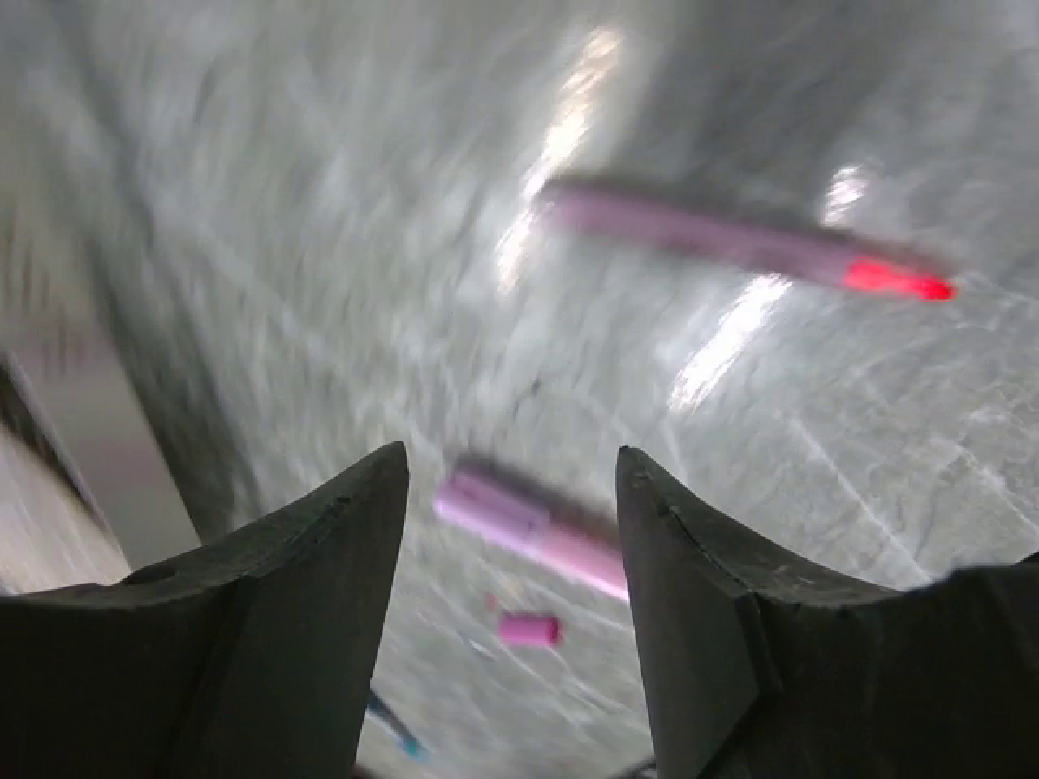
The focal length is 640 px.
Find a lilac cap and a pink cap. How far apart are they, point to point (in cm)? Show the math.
Lilac cap: at (471, 502), depth ≈ 24.4 cm
Pink cap: at (517, 628), depth ≈ 31.1 cm
Offset across the image ≈ 7.6 cm
Depth offset = 31.1 - 24.4 = 6.7 cm
Straight-line distance = √(offset across the image² + depth offset²) = √(7.6² + 6.7²) = 10.1 cm
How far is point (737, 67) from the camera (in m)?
0.144
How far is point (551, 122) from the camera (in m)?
0.165
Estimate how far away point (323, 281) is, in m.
0.225
